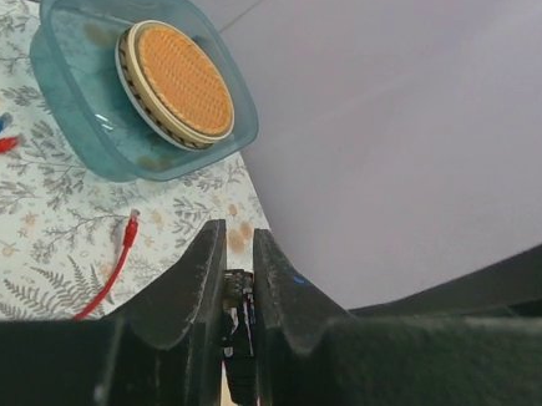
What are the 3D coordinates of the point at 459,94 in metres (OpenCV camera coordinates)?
(0.275, -0.160, 0.722)

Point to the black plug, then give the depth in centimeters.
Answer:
(237, 305), 12.6 centimeters

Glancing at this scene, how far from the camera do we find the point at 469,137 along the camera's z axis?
2.367 ft

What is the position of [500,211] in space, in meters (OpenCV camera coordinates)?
(0.325, 0.011, 0.710)

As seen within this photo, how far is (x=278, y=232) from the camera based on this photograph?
878 mm

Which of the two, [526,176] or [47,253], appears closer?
[47,253]

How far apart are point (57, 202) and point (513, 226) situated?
23.63 inches

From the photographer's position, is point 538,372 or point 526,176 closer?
point 538,372

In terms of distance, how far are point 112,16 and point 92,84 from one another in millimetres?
109

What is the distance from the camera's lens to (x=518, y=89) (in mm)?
685

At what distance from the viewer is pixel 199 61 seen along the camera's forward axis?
74.7 cm

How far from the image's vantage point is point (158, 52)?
0.68 m

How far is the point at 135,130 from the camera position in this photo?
642 mm

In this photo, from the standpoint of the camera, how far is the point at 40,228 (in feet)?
1.55

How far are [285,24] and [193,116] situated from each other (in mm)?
285

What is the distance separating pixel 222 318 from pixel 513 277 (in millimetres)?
106

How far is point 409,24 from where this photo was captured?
0.74m

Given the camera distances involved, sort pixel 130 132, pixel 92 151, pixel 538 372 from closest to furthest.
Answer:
pixel 538 372 < pixel 92 151 < pixel 130 132
